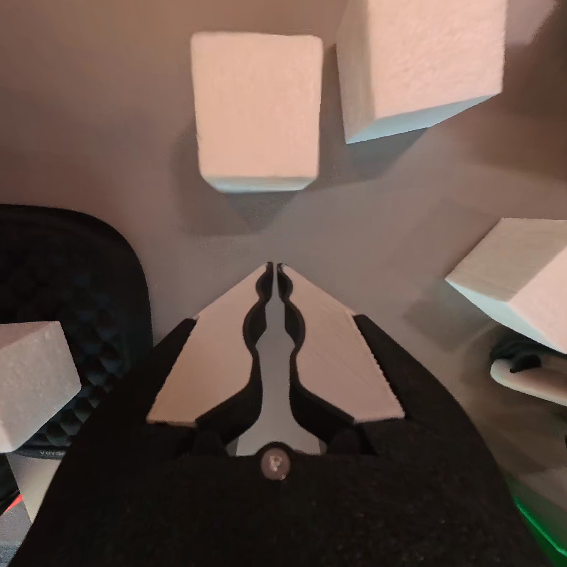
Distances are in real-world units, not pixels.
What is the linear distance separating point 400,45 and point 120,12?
13.7 cm

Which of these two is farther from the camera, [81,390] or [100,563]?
[81,390]

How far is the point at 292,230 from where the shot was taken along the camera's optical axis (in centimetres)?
16.8

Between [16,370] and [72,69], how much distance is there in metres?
0.157

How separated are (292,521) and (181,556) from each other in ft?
0.058

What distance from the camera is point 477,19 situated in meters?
0.101

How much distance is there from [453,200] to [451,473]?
15.8 cm

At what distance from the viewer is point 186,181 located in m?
0.158

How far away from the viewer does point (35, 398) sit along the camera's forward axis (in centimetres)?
13.3

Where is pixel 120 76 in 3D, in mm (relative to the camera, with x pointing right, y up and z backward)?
(-87, 109, -143)

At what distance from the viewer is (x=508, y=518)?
47mm

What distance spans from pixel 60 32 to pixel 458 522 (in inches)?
9.39

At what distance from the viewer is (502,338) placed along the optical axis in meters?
0.192

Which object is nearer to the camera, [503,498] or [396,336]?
[503,498]

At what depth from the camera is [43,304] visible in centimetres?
15.6

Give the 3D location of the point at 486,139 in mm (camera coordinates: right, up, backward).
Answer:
(114, 81, -157)

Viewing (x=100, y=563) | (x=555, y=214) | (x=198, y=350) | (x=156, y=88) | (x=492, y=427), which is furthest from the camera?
(x=492, y=427)

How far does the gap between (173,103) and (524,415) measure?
32.9cm

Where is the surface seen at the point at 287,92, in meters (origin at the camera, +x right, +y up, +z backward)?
(0.001, 0.072, -0.104)

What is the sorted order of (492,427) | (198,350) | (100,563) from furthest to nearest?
(492,427) > (198,350) > (100,563)

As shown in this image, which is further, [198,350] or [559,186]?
[559,186]

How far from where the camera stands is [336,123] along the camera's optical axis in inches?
6.01

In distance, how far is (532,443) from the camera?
0.219 metres
